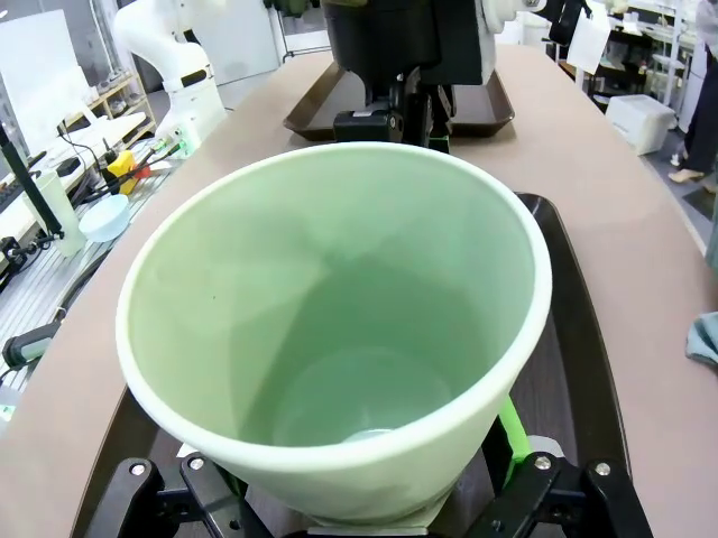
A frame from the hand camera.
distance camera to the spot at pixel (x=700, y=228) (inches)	60
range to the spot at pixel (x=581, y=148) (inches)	16
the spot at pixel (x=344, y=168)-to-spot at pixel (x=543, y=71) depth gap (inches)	20
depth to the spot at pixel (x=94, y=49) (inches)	105
